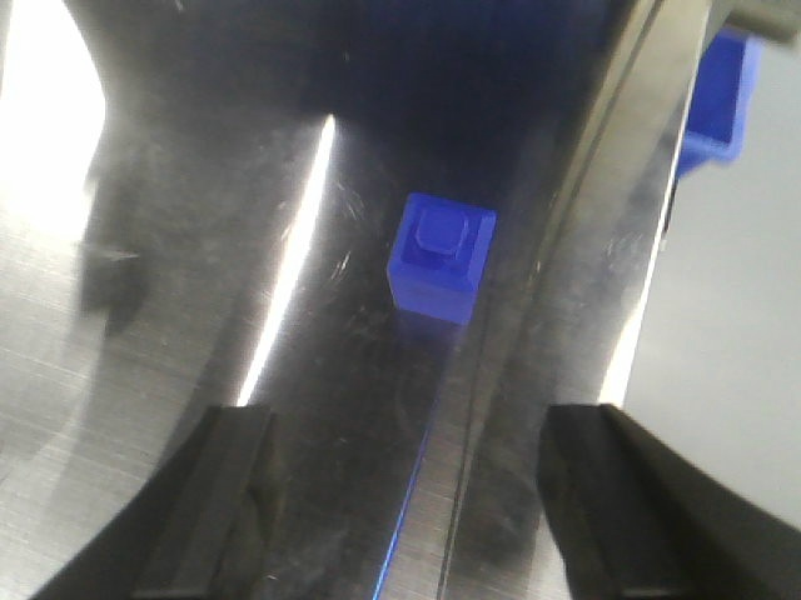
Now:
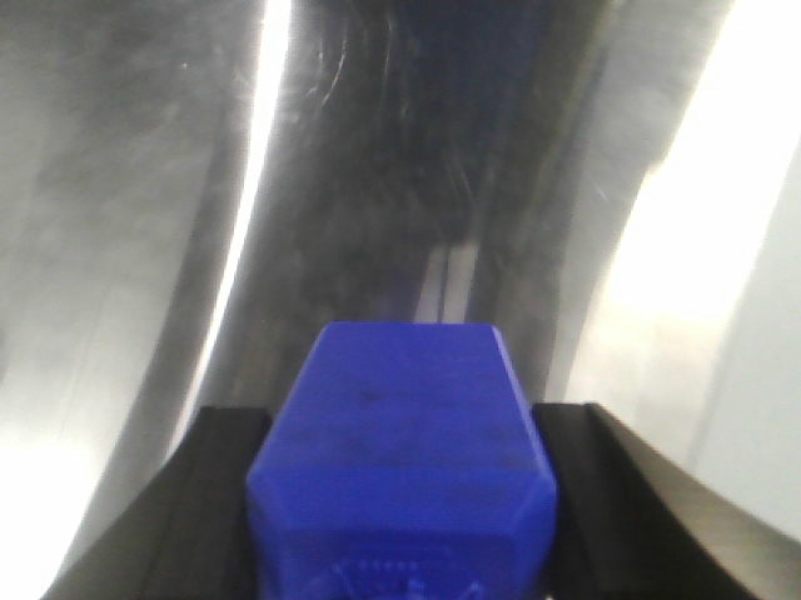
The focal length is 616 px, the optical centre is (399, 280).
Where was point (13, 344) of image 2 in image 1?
[165, 320]
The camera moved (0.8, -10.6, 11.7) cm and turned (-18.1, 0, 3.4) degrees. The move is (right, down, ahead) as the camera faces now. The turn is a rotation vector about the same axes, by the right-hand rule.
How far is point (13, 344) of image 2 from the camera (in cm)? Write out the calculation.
Same point in image 1: (165, 320)
Lens distortion: small
With the camera's turn undone = (165, 320) rotated by (18.1, 0, -3.4) degrees = (156, 137)
Parallax in y = 137 - 344 = -207 px
Pixels from centre = 137 - 280 = -143 px
Depth = (focal length * move down - pixels from centre * move ahead) / parallax = (616 * (-10.6) - (-143) * 11.7) / (-207) = (-6529.6 - (-1673.1)) / (-207) = -4856.5 / (-207) = 23.5 cm
